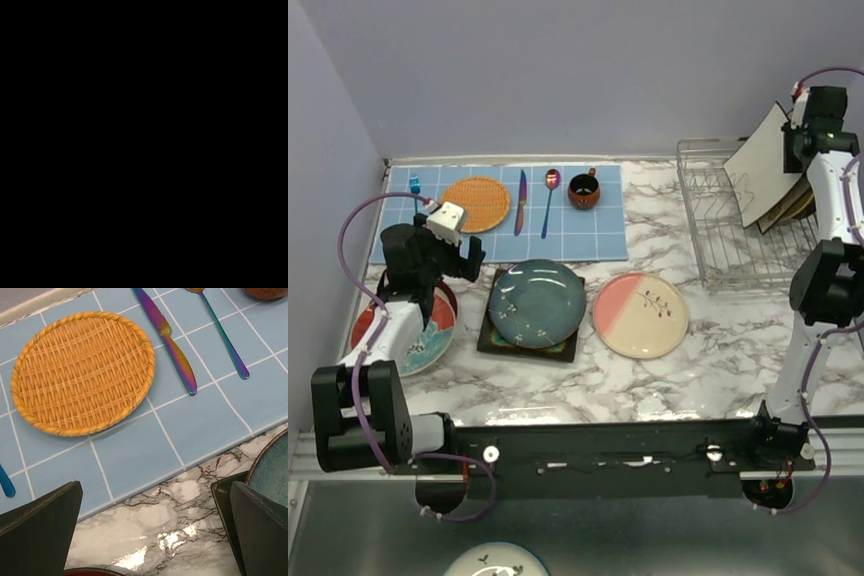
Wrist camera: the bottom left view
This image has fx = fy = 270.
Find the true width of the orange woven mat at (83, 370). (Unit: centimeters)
17.6 cm

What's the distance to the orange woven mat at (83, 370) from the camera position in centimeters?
33.7 cm

